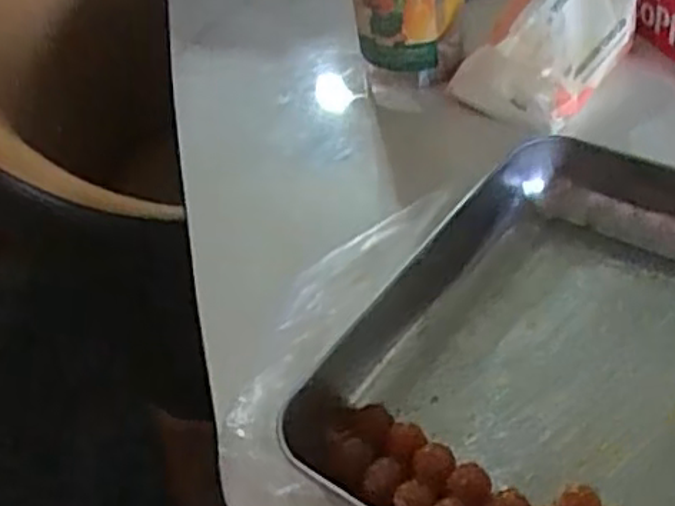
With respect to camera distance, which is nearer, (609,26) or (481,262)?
(481,262)

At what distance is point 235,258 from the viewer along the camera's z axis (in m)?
0.732

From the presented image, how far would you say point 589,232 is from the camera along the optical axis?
47.5cm

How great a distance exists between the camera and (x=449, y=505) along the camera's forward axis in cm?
36.3

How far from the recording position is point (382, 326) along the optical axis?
1.406 ft

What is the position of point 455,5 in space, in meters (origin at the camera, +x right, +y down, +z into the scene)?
(0.085, -0.178, 0.577)

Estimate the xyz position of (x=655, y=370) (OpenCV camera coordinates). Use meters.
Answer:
(0.163, 0.061, 0.407)

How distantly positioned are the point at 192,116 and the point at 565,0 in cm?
31.3

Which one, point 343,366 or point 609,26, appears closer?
point 343,366

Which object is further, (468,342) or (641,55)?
(641,55)

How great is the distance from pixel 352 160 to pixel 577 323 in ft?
0.895

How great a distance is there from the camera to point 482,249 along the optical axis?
459mm

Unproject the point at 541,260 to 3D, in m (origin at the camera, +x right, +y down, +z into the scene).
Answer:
(0.120, 0.005, 0.471)

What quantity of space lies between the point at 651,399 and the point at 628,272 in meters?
0.086

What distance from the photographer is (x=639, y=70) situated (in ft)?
1.958

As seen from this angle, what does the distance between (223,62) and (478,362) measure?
1.219 feet

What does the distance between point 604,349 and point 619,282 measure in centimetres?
4.8

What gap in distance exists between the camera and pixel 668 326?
42.4cm

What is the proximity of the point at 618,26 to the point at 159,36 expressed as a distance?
1.908 feet

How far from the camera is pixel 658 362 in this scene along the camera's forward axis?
0.410 meters

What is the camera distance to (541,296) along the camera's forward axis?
454mm

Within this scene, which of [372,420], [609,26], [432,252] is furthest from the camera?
[609,26]

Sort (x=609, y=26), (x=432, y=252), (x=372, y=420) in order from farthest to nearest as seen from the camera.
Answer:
(x=609, y=26), (x=432, y=252), (x=372, y=420)
